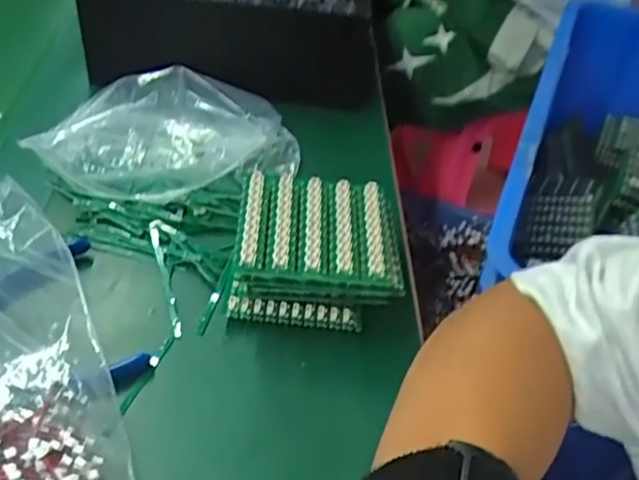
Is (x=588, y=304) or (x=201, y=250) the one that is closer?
(x=588, y=304)

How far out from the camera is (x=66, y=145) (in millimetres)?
455

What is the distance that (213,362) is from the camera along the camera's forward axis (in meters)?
0.364

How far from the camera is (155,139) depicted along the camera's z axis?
1.494 ft

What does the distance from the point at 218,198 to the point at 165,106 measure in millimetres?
75

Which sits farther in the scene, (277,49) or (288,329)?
(277,49)

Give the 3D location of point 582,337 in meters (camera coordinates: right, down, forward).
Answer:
(0.120, 0.044, 0.291)

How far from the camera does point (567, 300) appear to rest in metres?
0.306

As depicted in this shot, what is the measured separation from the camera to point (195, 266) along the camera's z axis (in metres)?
0.407

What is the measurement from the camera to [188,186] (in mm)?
442

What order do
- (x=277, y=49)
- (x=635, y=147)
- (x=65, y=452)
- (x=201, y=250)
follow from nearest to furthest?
(x=65, y=452)
(x=201, y=250)
(x=277, y=49)
(x=635, y=147)

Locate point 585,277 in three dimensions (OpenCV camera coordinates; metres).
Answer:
(0.127, 0.018, 0.304)

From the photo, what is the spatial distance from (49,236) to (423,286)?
2.149 ft

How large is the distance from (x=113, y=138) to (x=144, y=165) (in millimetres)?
28

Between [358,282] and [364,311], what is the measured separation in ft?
0.091

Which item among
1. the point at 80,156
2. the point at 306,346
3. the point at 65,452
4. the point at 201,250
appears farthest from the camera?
the point at 80,156

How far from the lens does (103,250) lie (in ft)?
1.357

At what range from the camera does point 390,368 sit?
0.370 metres

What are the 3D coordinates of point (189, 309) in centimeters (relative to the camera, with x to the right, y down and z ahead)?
(-7.8, 4.2, 38.1)

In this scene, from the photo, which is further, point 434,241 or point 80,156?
point 434,241

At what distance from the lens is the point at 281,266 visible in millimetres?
354

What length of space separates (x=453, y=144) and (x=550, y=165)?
1.890 feet

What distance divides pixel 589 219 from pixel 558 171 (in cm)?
18.8
